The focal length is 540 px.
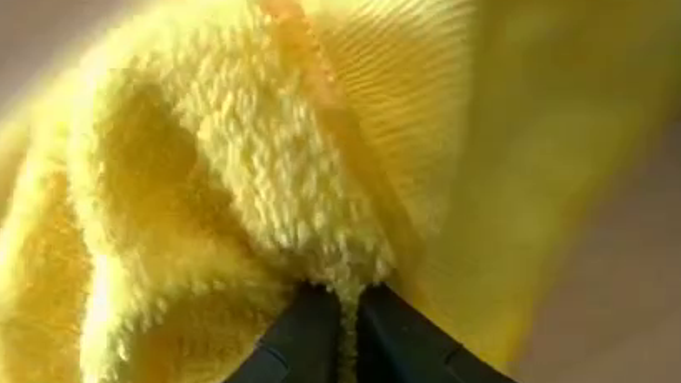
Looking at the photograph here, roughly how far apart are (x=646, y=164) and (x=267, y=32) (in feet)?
0.353

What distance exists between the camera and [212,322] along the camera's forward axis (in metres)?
0.099

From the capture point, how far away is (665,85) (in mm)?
144

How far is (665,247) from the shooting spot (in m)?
0.151

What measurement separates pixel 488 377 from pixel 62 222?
0.100 meters

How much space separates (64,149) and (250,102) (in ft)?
0.178

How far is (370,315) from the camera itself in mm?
86

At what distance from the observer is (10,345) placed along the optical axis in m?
0.120

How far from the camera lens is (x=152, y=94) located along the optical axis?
9.9 cm

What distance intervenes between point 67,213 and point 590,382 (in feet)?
0.483

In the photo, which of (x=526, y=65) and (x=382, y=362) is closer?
(x=382, y=362)

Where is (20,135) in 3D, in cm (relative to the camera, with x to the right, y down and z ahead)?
(-8.4, -1.5, 13.6)

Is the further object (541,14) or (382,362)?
(541,14)

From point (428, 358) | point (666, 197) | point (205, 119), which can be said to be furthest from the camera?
point (666, 197)

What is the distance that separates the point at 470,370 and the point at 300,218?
0.040 m

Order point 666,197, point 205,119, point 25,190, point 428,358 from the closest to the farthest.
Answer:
point 428,358
point 205,119
point 25,190
point 666,197

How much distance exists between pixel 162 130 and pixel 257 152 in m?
0.019

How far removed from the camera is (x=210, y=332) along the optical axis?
100mm

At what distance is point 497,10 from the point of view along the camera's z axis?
5.17 inches

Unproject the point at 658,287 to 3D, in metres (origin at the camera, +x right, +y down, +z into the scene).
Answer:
(0.086, 0.026, 0.152)

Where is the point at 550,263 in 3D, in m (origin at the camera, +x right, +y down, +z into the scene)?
(0.057, 0.020, 0.151)

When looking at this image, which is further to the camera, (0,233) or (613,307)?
(613,307)

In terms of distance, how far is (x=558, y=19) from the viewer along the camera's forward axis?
0.448 feet
